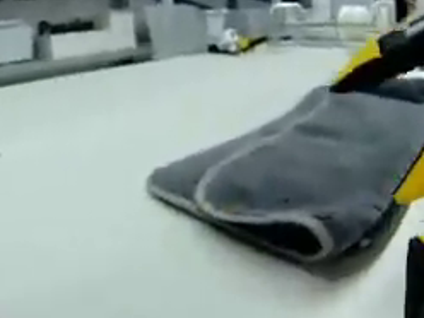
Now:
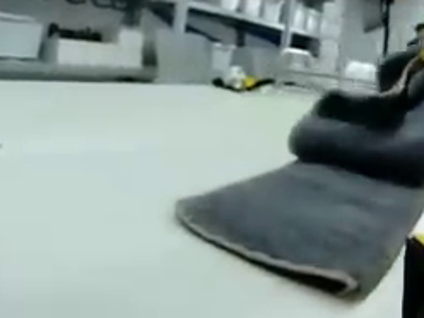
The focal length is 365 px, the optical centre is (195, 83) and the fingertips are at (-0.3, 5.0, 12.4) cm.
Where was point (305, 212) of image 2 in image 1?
[292, 168]
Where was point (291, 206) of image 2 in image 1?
[277, 162]
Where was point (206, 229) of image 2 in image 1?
[193, 205]
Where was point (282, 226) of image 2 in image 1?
[268, 186]
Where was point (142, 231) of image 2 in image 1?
[132, 217]
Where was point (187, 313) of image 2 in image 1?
[175, 300]
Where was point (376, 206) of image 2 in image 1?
[370, 150]
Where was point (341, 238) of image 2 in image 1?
[334, 194]
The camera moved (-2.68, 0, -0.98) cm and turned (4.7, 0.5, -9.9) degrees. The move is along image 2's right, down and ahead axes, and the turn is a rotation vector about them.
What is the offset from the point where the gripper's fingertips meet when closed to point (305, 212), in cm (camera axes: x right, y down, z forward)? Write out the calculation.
Same point in image 1: (292, 168)
Lens distortion: too large to triangulate
Depth ≈ 28.6 cm
Right of the camera ≈ 9.3 cm
Down from the camera ≈ 11.0 cm
Offset = (right, down, depth) - fingertips = (9.3, 11.0, 28.6) - (-0.3, 5.0, 12.4) = (9.6, 6.0, 16.2) cm
Between the fingers? no
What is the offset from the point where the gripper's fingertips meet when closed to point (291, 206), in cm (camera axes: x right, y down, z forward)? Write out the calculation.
Same point in image 1: (277, 162)
Lens distortion: too large to triangulate
Depth ≈ 30.1 cm
Right of the camera ≈ 8.4 cm
Down from the camera ≈ 10.8 cm
Offset = (right, down, depth) - fingertips = (8.4, 10.8, 30.1) - (-0.3, 5.0, 12.4) = (8.7, 5.8, 17.7) cm
Between the fingers? no
